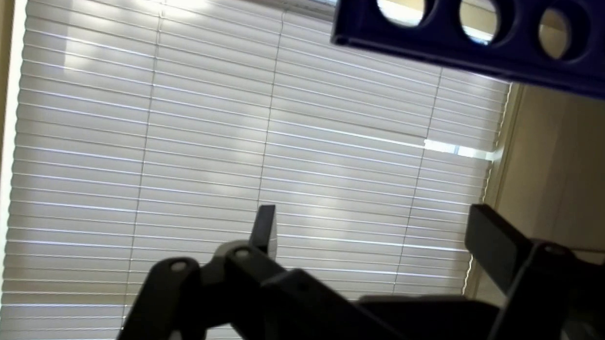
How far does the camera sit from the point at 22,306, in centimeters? roughly 57.7 centimeters
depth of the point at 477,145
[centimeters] roughly 75.1 centimeters
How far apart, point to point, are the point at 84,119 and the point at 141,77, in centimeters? roughly 10.8 centimeters
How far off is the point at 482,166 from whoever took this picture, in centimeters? roughly 76.1 centimeters
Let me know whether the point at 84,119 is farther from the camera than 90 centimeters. no
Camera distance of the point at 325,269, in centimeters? roughly 70.4 centimeters
